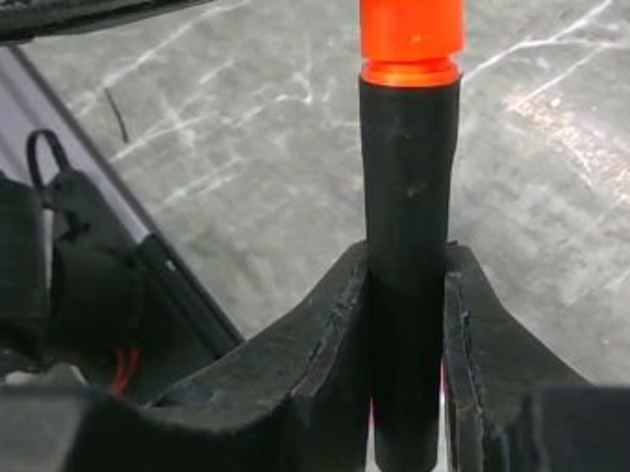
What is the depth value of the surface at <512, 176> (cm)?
35.7 cm from the camera.
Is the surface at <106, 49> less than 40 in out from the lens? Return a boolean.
true
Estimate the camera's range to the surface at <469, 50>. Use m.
Roughly 0.383 m from the viewpoint.
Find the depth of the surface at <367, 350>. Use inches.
It's 4.8 in away.
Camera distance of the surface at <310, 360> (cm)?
Maybe 9.1 cm.
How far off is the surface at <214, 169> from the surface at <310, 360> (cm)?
I'd say 36.9 cm.
